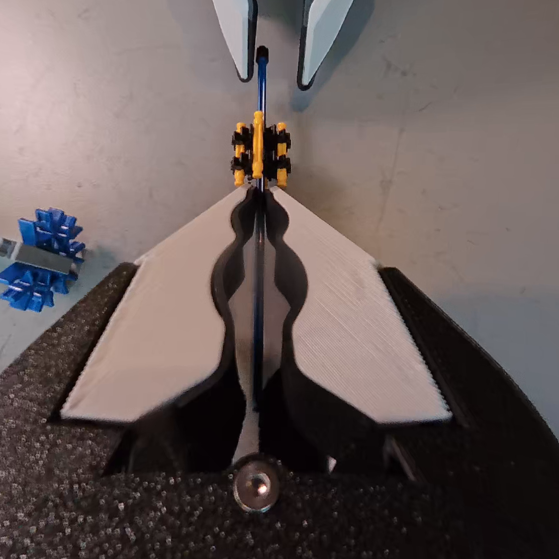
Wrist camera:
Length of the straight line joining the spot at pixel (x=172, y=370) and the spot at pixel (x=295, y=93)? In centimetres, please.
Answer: 14.0 cm.
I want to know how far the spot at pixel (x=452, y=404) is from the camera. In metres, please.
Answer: 0.071 m.
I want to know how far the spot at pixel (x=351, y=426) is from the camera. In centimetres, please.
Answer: 7.0 cm.
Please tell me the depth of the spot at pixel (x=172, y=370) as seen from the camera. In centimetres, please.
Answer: 7.3 cm.
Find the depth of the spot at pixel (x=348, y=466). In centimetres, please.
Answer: 6.5 cm.
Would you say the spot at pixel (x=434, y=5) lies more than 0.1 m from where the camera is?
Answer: Yes.
